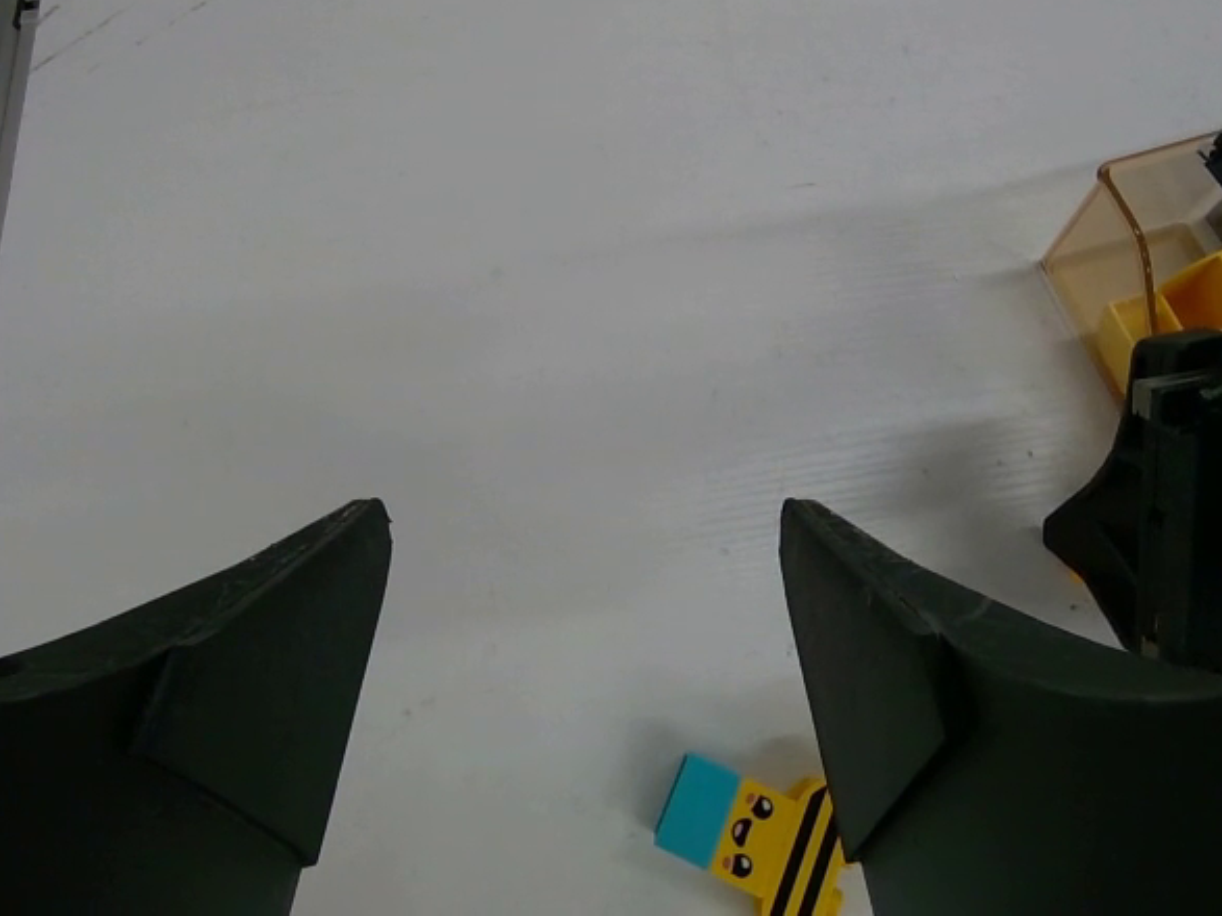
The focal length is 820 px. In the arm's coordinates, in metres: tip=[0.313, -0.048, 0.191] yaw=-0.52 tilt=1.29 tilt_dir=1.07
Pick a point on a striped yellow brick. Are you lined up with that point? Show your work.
Striped yellow brick: pixel (781, 848)
Where the gripper would land if lowered vertically: (625, 653)
Offset right in the picture ≈ 0.052 m
Offset up in the picture ≈ -0.066 m
Picture right, in the arm's axes = (cos(yaw), sin(yaw)) = (cos(-0.52), sin(-0.52)) = (0.868, -0.497)
Picture up, in the arm's axes = (-sin(yaw), cos(yaw)) = (0.497, 0.868)
Move = offset right × picture right + offset up × picture up = 0.052 × (0.868, -0.497) + (-0.066) × (0.497, 0.868) = (0.012, -0.083) m
Goal = tip + move = (0.313, -0.048) + (0.012, -0.083) = (0.325, -0.131) m
Distance to move = √(0.012² + (-0.083)²) = 0.084 m
Lined up (within 0.02 m)? 0.084 ≥ 0.02, so no
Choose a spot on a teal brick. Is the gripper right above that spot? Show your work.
Teal brick: pixel (694, 802)
Where the gripper would land if lowered vertically: (625, 653)
Offset right in the picture ≈ 0.024 m
Offset up in the picture ≈ -0.052 m
Picture right, in the arm's axes = (cos(yaw), sin(yaw)) = (cos(-0.52), sin(-0.52)) = (0.868, -0.497)
Picture up, in the arm's axes = (-sin(yaw), cos(yaw)) = (0.497, 0.868)
Move = offset right × picture right + offset up × picture up = 0.024 × (0.868, -0.497) + (-0.052) × (0.497, 0.868) = (-0.005, -0.057) m
Goal = tip + move = (0.313, -0.048) + (-0.005, -0.057) = (0.308, -0.105) m
Distance to move = √((-0.005)² + (-0.057)²) = 0.057 m
Lined up (within 0.02 m)? 0.057 ≥ 0.02, so no
